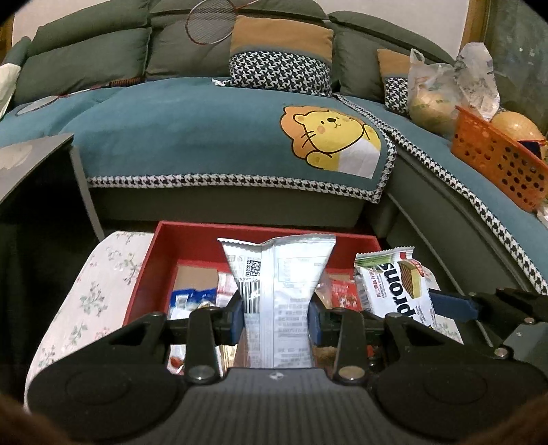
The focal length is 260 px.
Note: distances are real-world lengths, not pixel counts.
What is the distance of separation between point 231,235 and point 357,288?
7.16 inches

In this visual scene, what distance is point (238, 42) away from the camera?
2.238ft

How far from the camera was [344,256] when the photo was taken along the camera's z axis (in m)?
0.35

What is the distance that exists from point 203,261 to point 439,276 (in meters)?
0.44

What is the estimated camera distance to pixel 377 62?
0.78 meters

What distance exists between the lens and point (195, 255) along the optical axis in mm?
332

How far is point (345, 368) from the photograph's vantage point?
6.1 centimetres

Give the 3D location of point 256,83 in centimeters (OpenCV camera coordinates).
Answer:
(-6.1, -47.6, 68.0)

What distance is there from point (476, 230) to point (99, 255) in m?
0.61

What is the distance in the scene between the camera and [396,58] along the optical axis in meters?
0.71

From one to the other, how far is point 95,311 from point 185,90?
22.70 inches

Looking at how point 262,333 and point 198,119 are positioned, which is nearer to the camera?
point 262,333

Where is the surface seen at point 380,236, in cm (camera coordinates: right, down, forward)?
(29.6, -0.3, 68.3)

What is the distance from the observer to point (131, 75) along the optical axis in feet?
2.52

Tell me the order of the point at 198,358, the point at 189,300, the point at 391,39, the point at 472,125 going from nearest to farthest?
the point at 198,358
the point at 189,300
the point at 472,125
the point at 391,39

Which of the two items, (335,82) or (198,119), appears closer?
(198,119)

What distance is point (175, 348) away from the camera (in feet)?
0.75

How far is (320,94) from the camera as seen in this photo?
2.389 ft

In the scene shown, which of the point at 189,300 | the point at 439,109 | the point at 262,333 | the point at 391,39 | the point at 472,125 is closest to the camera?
the point at 262,333

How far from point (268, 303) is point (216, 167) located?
398mm

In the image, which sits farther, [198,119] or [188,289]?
[198,119]

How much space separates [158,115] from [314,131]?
0.31 m

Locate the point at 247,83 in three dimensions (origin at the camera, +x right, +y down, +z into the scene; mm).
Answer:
(-87, -476, 681)
